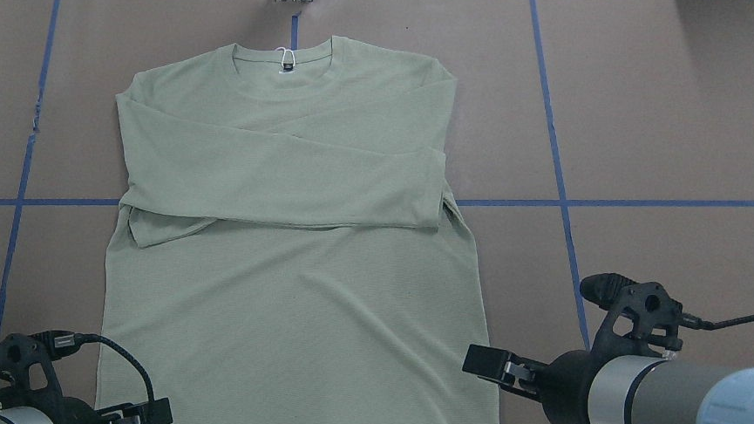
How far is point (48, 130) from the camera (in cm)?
93.6
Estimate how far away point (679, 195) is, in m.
0.908
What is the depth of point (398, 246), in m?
0.872
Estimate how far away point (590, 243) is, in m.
0.883
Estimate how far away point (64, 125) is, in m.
0.939
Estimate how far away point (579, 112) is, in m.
0.961
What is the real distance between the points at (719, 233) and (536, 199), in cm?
26.8
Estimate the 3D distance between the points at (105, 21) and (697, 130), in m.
0.968
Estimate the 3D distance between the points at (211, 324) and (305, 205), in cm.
21.8
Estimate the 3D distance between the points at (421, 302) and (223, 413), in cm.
30.6
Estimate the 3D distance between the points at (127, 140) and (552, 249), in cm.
64.0
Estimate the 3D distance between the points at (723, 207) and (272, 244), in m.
0.668
